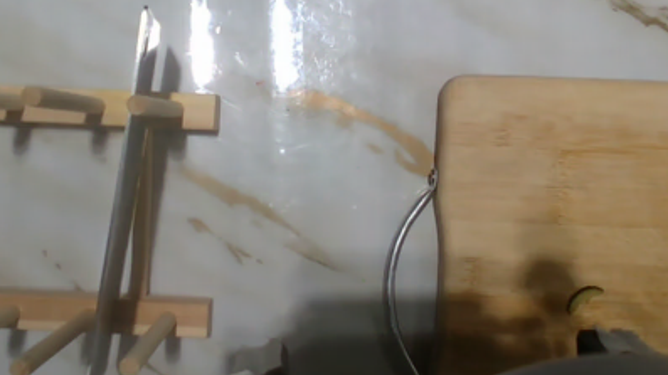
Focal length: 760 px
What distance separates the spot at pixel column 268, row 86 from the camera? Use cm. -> 42.5
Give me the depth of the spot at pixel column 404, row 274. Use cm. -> 43.3
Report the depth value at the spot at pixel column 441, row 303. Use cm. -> 42.1
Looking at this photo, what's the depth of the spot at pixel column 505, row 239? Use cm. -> 41.7
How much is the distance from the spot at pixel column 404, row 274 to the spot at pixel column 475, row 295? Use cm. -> 4.0
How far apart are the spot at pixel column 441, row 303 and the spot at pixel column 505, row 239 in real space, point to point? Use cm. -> 4.9
